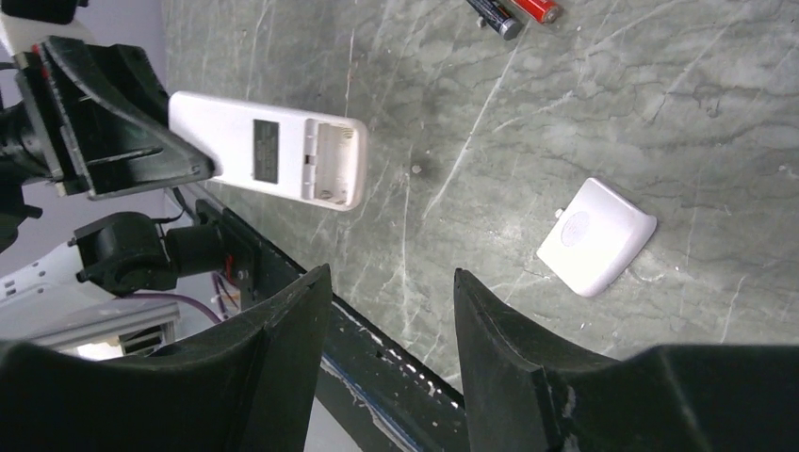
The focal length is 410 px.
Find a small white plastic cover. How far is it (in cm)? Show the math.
Position in the image: (603, 231)
Endpoints: (564, 282), (625, 199)
Apparent size = √((625 − 564)² + (282 − 199)²) = 103 px
True size ≈ 4.8 cm
Distance = focal length × true size / apparent size = 410 × 4.8 / 103 = 19.1 cm
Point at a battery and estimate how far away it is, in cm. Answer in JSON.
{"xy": [506, 21], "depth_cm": 19.9}
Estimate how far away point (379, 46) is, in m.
0.280
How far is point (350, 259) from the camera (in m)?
0.342
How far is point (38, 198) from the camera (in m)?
0.619
